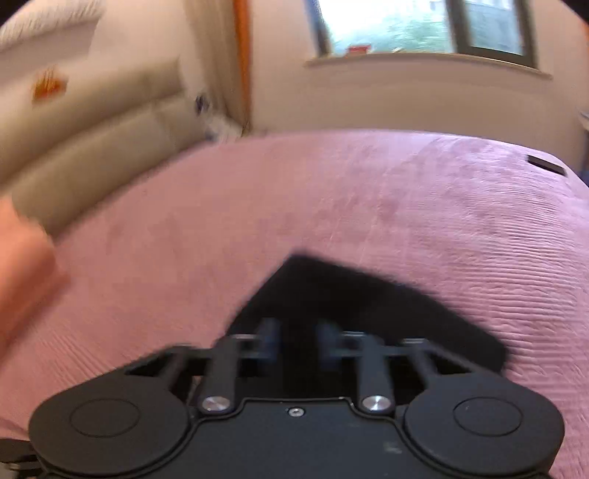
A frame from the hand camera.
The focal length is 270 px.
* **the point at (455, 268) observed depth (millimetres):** 350
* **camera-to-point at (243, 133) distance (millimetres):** 2002
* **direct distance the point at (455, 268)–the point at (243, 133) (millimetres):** 2055
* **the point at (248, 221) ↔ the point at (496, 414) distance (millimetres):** 544
